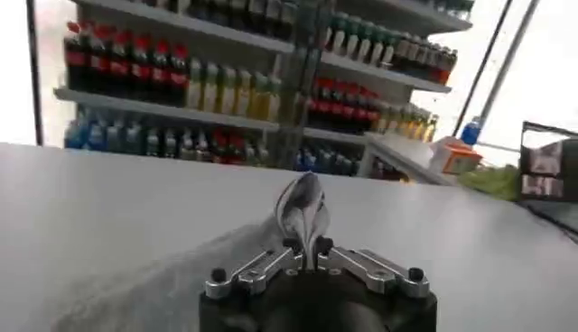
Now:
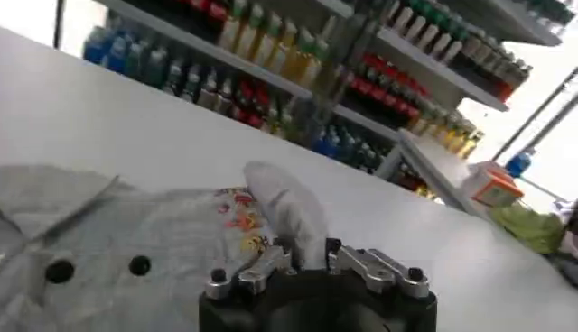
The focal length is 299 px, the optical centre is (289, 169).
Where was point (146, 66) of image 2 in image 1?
[125, 142]
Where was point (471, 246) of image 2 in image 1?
[450, 211]
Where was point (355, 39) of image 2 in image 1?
[303, 69]
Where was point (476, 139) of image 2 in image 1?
[434, 122]
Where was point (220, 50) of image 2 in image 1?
[189, 110]
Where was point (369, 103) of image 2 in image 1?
[332, 118]
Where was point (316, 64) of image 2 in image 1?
[276, 99]
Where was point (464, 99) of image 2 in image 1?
[413, 92]
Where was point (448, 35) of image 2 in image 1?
[380, 44]
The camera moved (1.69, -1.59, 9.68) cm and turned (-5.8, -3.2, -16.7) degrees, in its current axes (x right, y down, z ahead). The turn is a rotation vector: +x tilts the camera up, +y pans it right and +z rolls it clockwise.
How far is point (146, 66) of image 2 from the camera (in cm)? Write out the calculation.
Match in image 1: (125, 142)
Lens distortion: small
With the camera's turn undone = (125, 142) rotated by (5.8, 3.2, 16.7) degrees = (161, 69)
Disparity in x = 161 - 146 = 15 px
Pixels from centre = 161 - 289 = -128 px
Depth = (focal length * move right - pixels from centre * move ahead) / disparity = (299 * 1.69 - (-128) * 9.68) / 15 = (505.31 - (-1239.04)) / 15 = 1744.35 / 15 = 116.3 cm
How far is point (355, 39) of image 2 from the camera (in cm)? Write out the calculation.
Match in image 1: (303, 69)
Lens distortion: small
With the camera's turn undone = (303, 69) rotated by (5.8, 3.2, 16.7) degrees = (354, 45)
Disparity in y = 45 - 39 = 6 px, too small to triangulate
Estimated depth: about 109.7 cm
